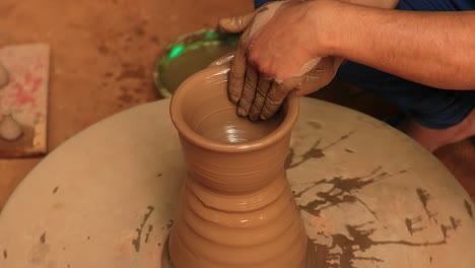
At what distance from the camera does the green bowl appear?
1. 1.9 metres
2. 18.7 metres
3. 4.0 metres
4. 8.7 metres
1
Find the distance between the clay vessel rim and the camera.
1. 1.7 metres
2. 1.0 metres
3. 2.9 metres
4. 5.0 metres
2
